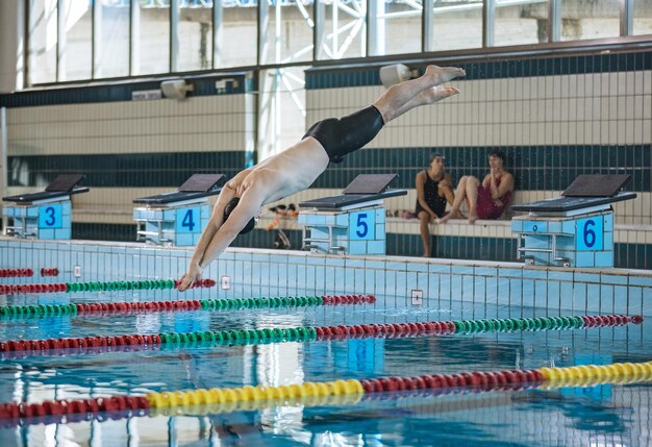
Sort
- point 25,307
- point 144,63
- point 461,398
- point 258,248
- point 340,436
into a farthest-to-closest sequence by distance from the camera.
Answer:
1. point 144,63
2. point 258,248
3. point 25,307
4. point 461,398
5. point 340,436

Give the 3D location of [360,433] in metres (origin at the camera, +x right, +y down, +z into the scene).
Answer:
(0.16, 0.98, 5.84)

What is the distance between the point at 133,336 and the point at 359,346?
166cm

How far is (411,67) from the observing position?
16344mm

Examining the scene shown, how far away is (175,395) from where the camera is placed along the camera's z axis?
6.59m

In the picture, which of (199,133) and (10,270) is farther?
(199,133)

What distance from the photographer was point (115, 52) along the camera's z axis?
68.8ft

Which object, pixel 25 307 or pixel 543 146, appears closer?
pixel 25 307

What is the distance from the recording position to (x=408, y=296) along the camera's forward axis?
1314 cm

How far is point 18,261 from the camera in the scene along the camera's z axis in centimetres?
1812

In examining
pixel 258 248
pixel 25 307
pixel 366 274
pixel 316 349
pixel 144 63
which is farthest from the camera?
pixel 144 63

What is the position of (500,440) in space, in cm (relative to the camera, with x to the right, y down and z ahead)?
(79, 98, 568)

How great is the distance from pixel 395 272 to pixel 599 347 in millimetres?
4427

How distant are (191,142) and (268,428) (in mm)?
13923

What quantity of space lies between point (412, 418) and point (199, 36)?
1389cm

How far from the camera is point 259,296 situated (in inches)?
524

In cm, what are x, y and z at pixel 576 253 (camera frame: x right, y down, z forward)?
(242, 29, 1207)

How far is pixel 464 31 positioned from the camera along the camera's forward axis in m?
15.8

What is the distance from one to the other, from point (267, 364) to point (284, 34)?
10670 mm

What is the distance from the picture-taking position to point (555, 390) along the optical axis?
720cm

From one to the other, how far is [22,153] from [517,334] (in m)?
14.6

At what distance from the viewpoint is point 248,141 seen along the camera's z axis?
18.6 meters

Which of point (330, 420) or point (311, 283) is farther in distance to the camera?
point (311, 283)
